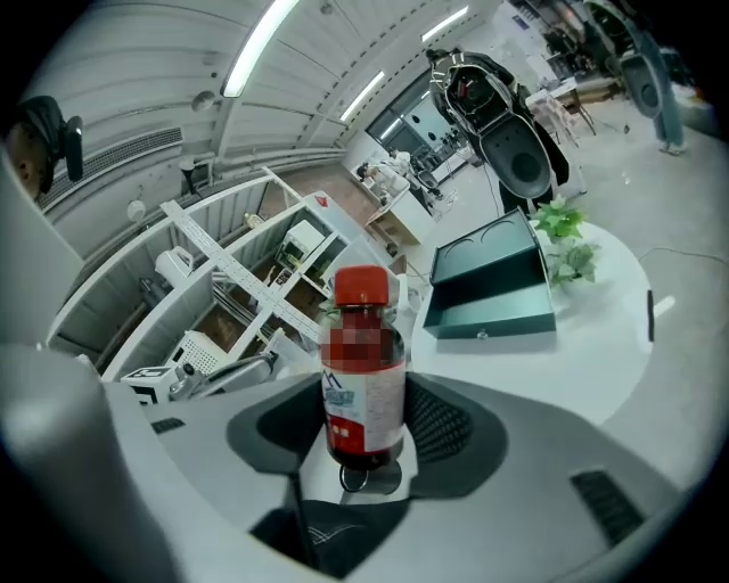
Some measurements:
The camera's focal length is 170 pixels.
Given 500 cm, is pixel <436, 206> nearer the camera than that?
Yes

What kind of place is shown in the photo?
An indoor workshop or lab

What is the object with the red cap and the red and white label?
It is a bottle.

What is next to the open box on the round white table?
A plant with green leaves is next to the open box.

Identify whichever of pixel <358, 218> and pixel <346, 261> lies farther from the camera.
pixel <358, 218>

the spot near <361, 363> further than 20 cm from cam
No

